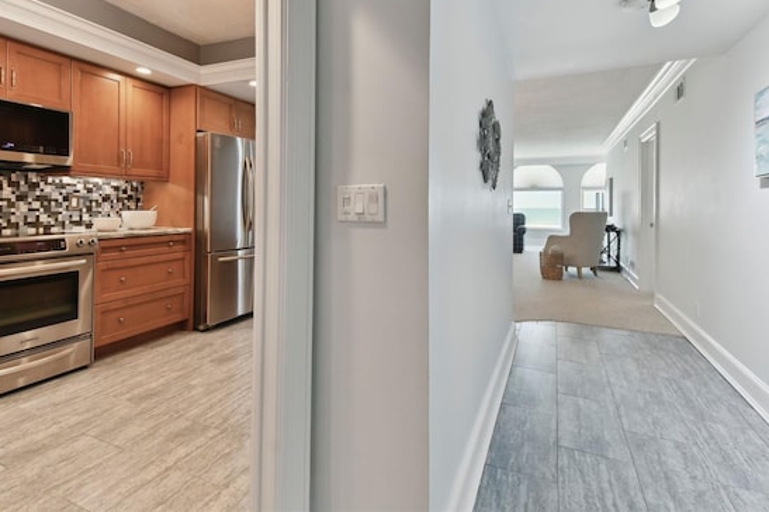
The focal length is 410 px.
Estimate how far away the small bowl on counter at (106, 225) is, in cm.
330.9
